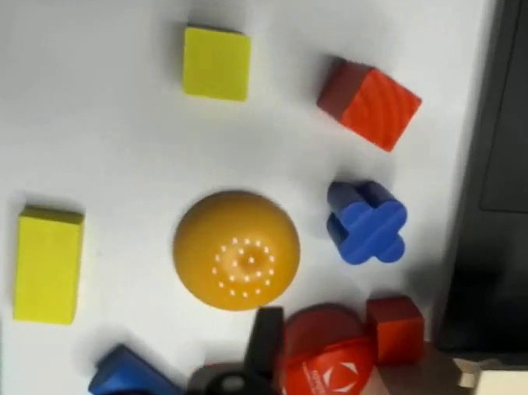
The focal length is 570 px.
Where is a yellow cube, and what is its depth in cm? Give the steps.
Position in the image: (218, 49)
Edge pixels: (213, 97), (218, 30)
Size in the image = √((218 - 213)² + (97 - 30)²) = 67 px
True size ≈ 2.9 cm
Distance from the camera = focal length × true size / size in the image = 570 × 2.9 / 67 = 24.7 cm
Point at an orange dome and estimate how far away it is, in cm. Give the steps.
Position in the image: (235, 249)
Edge pixels: (173, 251), (299, 251)
Size in the image = 299 - 173 = 126 px
True size ≈ 7.0 cm
Distance from the camera = focal length × true size / size in the image = 570 × 7.0 / 126 = 31.7 cm
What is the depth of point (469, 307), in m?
0.366
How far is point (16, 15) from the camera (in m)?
0.265
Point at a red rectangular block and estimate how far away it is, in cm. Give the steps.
Position in the image: (395, 319)
Edge pixels: (393, 298), (400, 363)
Size in the image = √((400 - 393)² + (363 - 298)²) = 65 px
True size ≈ 4.0 cm
Distance from the camera = focal length × true size / size in the image = 570 × 4.0 / 65 = 35.1 cm
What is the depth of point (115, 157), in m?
0.298
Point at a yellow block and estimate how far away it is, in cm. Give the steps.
Position in the image: (48, 249)
Edge pixels: (42, 321), (52, 210)
Size in the image = √((52 - 42)² + (321 - 210)²) = 111 px
True size ≈ 6.2 cm
Distance from the camera = focal length × true size / size in the image = 570 × 6.2 / 111 = 31.8 cm
